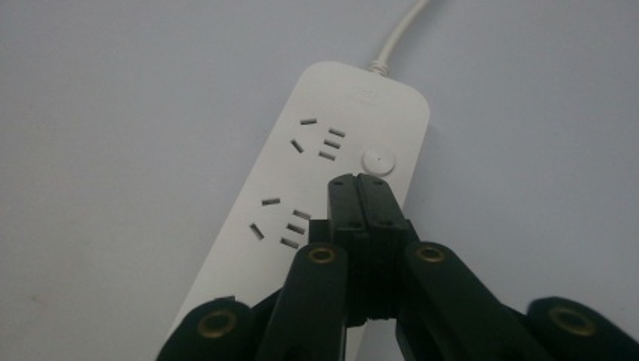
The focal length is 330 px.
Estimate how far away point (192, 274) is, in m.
0.15
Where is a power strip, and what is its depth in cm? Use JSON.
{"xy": [348, 130], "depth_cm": 15.1}
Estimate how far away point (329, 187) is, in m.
0.10
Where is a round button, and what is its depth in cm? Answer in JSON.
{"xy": [379, 158], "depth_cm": 14.5}
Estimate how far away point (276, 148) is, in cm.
14.7
